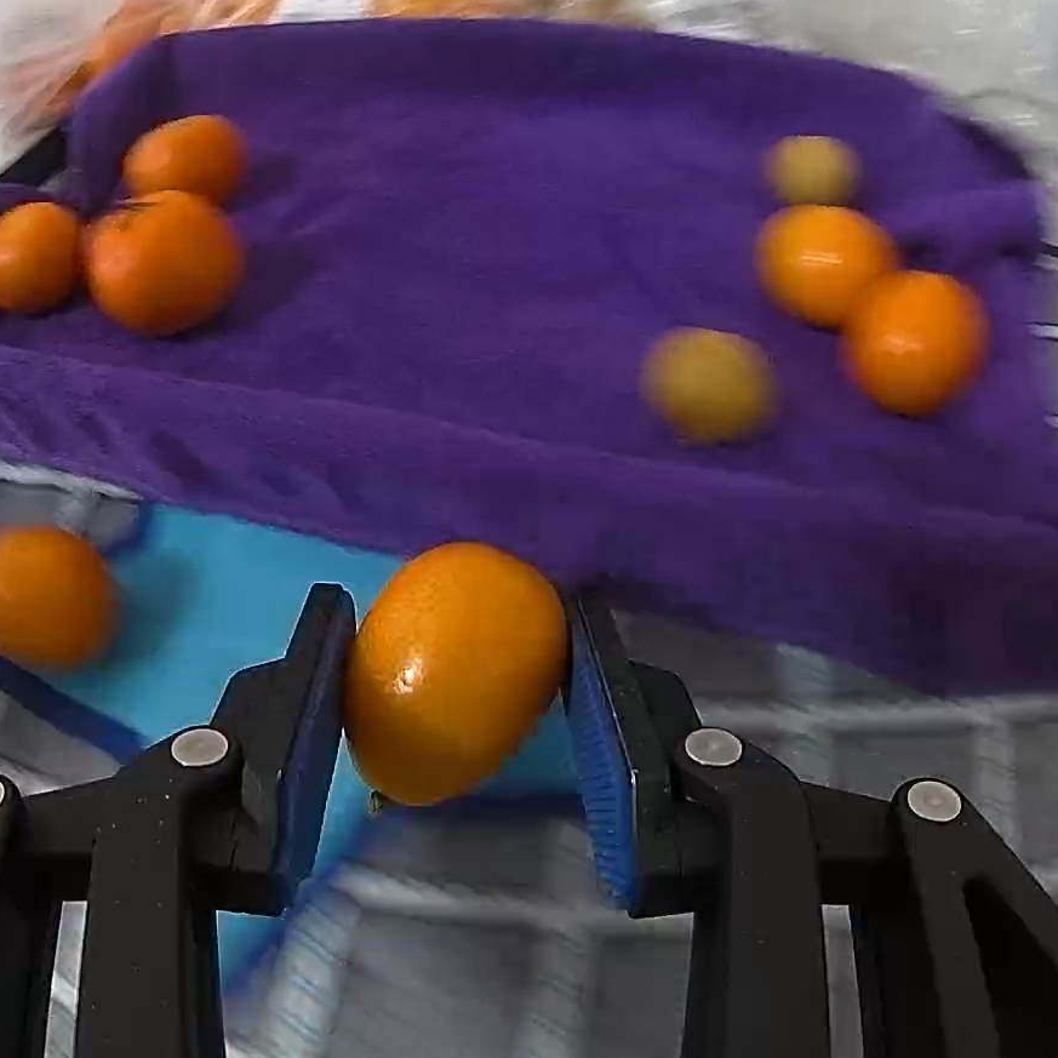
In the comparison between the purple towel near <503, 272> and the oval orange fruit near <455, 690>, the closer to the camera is the oval orange fruit.
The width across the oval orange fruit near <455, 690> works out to 30 millimetres.
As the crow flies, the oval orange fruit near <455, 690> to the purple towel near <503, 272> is 139 millimetres.
